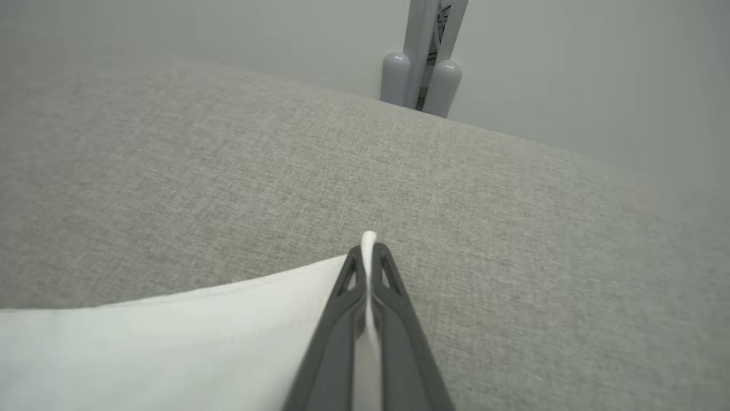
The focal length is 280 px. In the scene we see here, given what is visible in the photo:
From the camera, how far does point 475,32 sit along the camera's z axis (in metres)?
0.348

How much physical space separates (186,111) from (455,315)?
0.169 metres

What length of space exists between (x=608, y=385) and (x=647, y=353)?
0.023 m

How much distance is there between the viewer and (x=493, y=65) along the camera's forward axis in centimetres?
37.5

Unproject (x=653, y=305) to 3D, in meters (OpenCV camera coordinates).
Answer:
(0.118, 0.032, 0.110)

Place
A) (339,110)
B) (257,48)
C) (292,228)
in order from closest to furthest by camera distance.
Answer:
(292,228) → (339,110) → (257,48)

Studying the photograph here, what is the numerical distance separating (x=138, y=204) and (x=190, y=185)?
21 mm

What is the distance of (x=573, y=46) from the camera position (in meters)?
0.324

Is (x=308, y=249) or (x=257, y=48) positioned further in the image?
(x=257, y=48)

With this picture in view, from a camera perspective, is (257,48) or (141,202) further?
(257,48)

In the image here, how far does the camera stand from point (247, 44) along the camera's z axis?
1.481 feet

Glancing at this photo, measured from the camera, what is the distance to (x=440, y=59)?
38.4cm

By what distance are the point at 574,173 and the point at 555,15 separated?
27.8 centimetres

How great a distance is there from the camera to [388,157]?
14.2 centimetres

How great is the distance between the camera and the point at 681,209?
143 millimetres

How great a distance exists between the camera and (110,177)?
0.406 ft

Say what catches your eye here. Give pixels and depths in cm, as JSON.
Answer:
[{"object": "grey post", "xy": [424, 57], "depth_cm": 38.7}]

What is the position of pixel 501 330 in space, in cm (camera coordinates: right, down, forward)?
(4.9, 3.8, 10.1)
